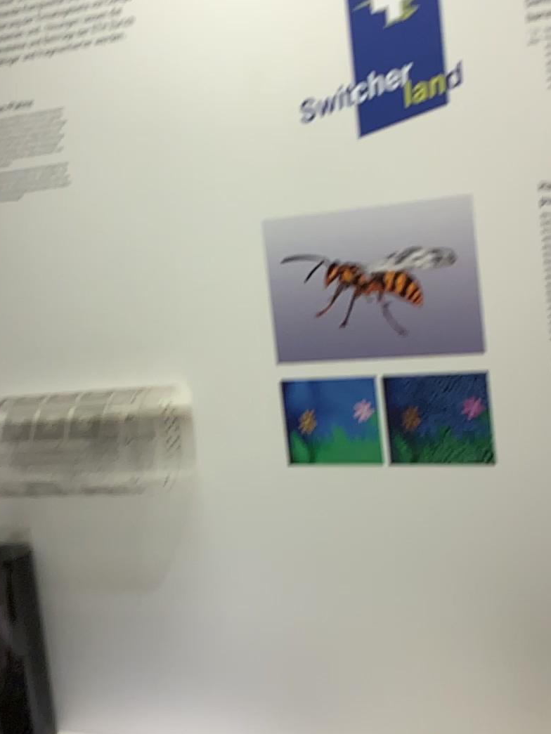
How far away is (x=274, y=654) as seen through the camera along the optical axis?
108 cm

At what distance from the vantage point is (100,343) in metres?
1.14

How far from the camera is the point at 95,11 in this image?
1.10 m

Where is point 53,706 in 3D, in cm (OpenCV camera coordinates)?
(-27, 41, 133)

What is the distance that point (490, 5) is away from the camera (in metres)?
0.67

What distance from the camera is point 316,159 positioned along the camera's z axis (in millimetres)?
742

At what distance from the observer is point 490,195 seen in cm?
63

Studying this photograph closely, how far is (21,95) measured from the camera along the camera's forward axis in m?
1.18

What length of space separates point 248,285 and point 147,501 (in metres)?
0.29

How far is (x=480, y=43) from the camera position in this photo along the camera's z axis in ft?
2.16

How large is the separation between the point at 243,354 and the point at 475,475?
26 cm

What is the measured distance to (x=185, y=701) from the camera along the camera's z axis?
120 centimetres

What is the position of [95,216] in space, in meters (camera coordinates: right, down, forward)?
(-0.18, -0.15, 1.11)

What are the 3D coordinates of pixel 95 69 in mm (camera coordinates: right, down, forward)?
(-170, -281, 1044)
